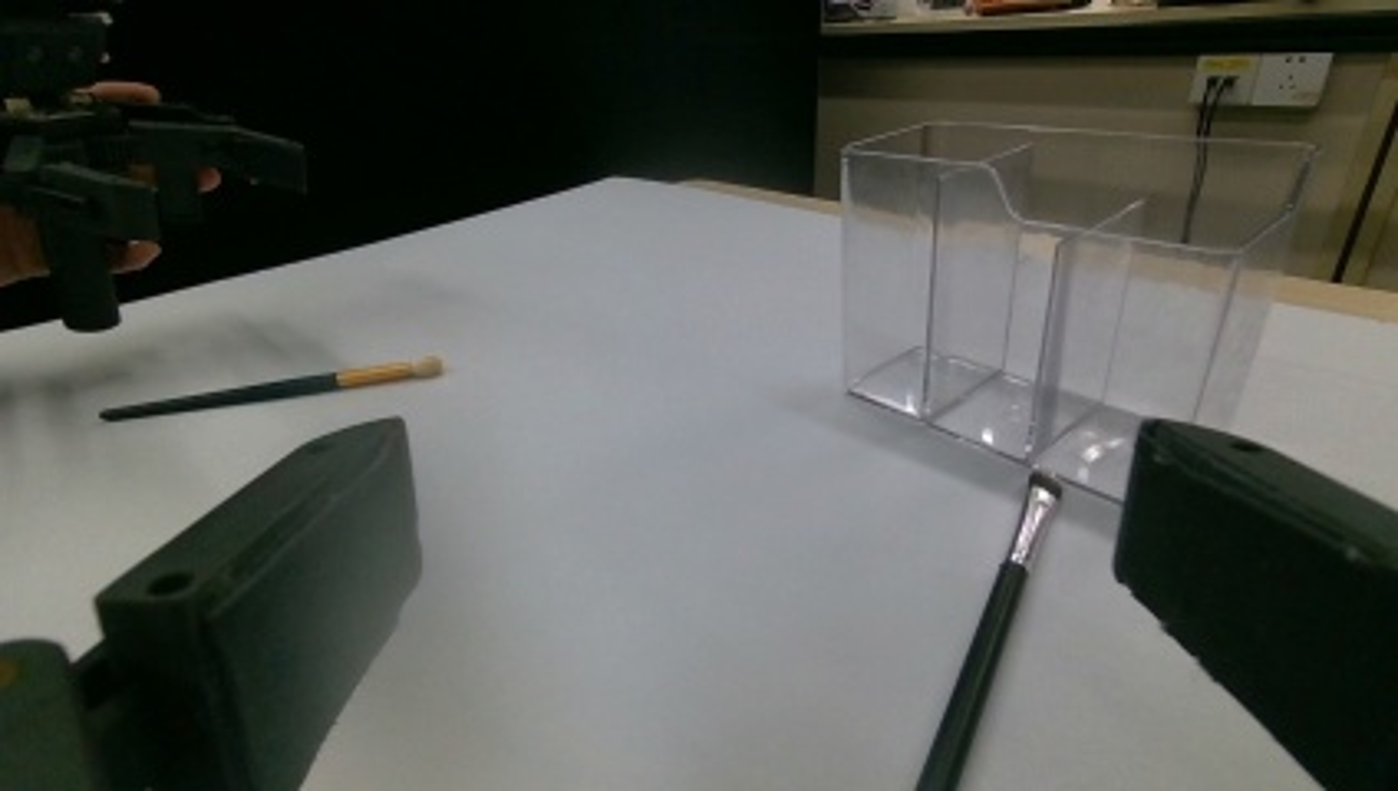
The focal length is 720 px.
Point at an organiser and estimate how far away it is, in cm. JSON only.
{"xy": [1066, 255], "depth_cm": 20.4}
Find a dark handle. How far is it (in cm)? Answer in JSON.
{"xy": [954, 739], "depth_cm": 15.5}
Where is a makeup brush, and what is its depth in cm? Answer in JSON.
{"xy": [357, 377], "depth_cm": 34.4}
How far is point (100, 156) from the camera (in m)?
0.337
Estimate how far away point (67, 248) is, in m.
0.349
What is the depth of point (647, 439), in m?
0.282
